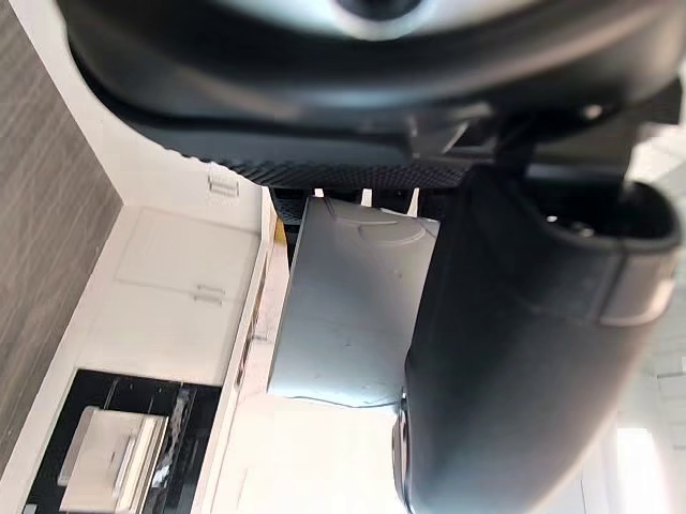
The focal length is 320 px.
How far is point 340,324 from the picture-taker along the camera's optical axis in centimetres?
8.7

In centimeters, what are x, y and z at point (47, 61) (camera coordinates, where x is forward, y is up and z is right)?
(103.6, 72.1, -105.1)

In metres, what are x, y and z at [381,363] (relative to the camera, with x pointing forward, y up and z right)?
(0.086, -0.024, 0.006)

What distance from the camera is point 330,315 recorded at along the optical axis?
88 mm

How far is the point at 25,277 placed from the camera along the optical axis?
1.170 metres

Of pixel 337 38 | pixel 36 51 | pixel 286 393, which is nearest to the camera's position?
pixel 337 38

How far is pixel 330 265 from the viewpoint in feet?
0.298

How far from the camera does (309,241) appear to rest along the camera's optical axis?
0.305 ft

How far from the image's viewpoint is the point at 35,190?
1.146m

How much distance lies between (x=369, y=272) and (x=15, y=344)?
5.615ft

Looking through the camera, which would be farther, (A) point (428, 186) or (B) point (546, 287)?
(A) point (428, 186)

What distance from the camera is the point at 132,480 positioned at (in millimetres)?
1029

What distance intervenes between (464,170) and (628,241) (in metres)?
0.041

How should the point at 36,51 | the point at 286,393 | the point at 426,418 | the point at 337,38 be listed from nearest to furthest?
the point at 337,38 < the point at 426,418 < the point at 286,393 < the point at 36,51

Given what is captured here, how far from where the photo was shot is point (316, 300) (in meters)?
0.088

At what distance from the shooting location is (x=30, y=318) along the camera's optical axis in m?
1.238

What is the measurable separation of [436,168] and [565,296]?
46mm

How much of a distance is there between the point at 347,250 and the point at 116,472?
1.375 m

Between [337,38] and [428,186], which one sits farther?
[428,186]

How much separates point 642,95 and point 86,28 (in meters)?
0.074

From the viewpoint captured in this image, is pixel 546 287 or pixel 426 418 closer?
pixel 546 287

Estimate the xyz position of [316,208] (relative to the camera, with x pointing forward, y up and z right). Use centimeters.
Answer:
(9.9, 2.1, -1.3)

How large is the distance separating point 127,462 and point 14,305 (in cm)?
71.4
